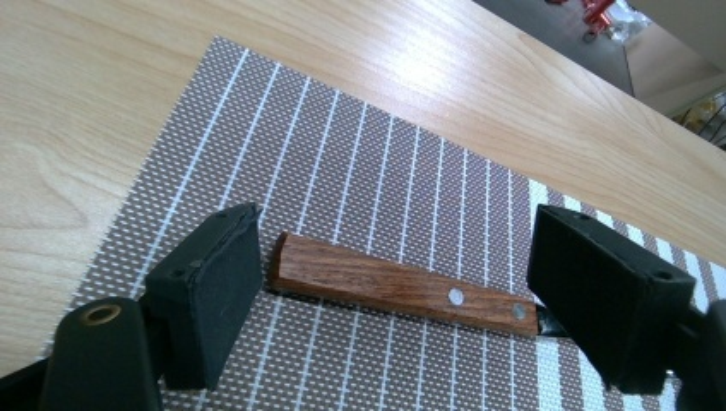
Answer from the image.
Of the surface at [528, 156] and the surface at [511, 358], the lower depth value goes to the surface at [511, 358].
The 3D distance between the surface at [630, 41] and the striped placemat near [360, 163] comes to 238.5 cm.
Measured from the camera, the farther of the surface at [345, 375] and the striped placemat near [360, 163] is the striped placemat near [360, 163].
Along the camera's viewing axis, the surface at [245, 52] is 14.8 cm out.
The depth of the surface at [630, 41] is 190.3 cm.
The surface at [550, 35] has a depth from the camera of 167.5 cm.
The camera sees the surface at [269, 329] at a depth of 11.2 cm.
